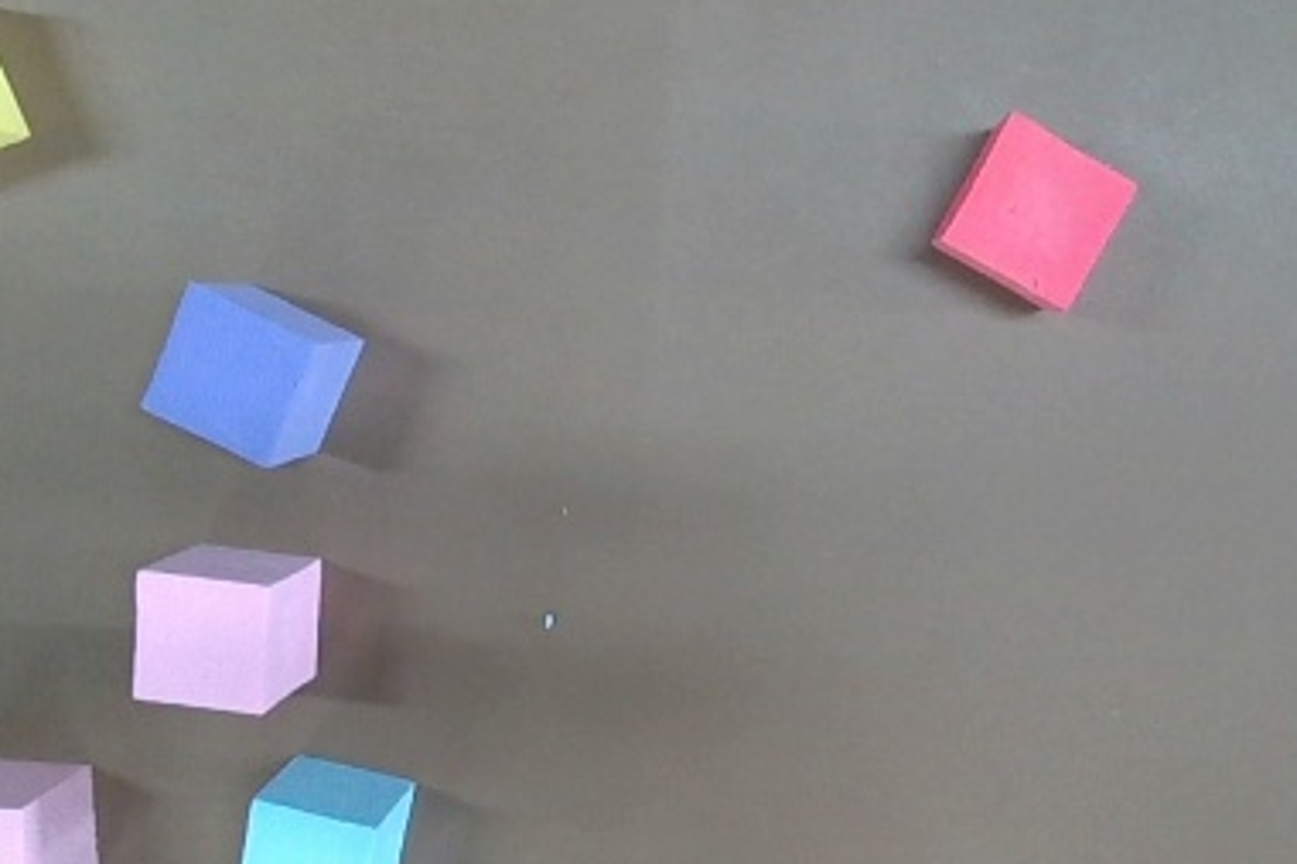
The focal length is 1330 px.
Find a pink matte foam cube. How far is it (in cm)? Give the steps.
Position in the image: (1035, 216)
Edge pixels: (996, 282), (1072, 148)
Apparent span = √((1072 - 996)² + (282 - 148)²) = 154 px
True span ≈ 6.1 cm
Distance from the camera = focal length · true span / apparent span = 1330 · 6.1 / 154 = 52.7 cm
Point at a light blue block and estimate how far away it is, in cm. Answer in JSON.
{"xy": [329, 824], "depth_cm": 59.8}
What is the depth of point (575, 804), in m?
0.656
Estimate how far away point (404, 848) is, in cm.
66.3
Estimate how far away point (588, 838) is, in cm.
65.9
